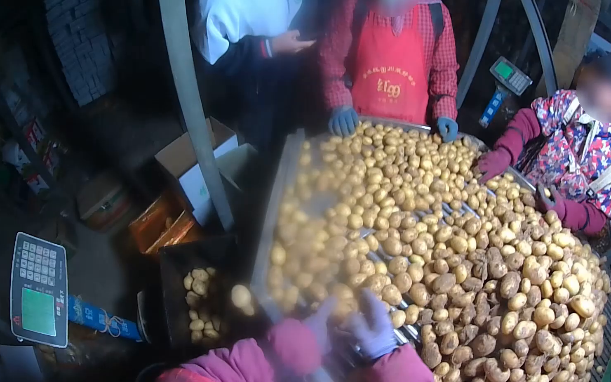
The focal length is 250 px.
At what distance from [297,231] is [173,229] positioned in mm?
603

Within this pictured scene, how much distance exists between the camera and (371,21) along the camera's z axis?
2.428ft

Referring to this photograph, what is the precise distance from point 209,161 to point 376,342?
22.11 inches

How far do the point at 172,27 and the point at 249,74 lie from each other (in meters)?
0.515

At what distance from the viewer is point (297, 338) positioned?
35.0cm

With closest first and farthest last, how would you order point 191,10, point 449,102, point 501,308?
point 501,308 < point 191,10 < point 449,102

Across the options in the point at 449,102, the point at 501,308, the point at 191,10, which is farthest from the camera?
the point at 449,102

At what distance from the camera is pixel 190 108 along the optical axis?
493 millimetres

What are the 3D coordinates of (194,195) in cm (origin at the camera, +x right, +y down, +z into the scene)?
(-59.5, 2.4, 127.4)

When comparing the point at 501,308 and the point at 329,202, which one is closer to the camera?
the point at 501,308

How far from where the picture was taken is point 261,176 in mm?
1307

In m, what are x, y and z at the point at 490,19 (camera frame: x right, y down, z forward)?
(1.048, -0.982, 0.903)

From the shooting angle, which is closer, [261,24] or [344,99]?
[261,24]

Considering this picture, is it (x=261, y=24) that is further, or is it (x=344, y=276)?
(x=261, y=24)

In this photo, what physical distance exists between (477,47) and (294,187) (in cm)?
130.3

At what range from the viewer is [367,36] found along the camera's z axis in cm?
77.6

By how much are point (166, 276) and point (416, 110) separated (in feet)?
3.538

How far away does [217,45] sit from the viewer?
0.658 metres

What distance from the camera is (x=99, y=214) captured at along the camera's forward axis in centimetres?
144.3

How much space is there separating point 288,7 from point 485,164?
87.9cm

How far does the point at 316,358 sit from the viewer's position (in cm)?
33.7

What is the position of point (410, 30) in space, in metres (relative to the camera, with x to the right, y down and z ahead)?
(0.365, -0.566, 0.707)

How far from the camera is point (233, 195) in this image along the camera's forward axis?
1.074m
